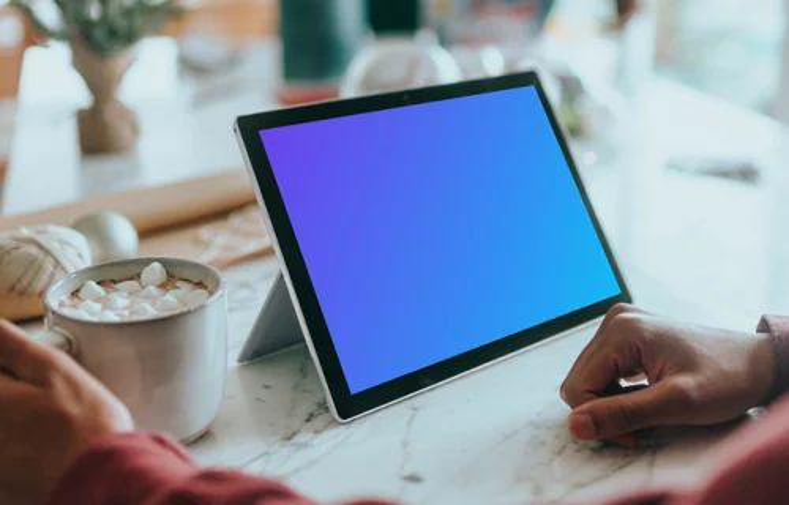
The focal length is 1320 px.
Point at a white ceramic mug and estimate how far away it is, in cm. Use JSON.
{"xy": [152, 349], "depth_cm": 79.9}
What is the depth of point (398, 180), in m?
0.94
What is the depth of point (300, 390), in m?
0.92
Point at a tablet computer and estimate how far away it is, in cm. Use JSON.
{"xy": [428, 234], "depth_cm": 94.2}
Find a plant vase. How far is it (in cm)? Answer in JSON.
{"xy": [106, 101], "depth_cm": 148.2}
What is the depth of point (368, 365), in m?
0.88
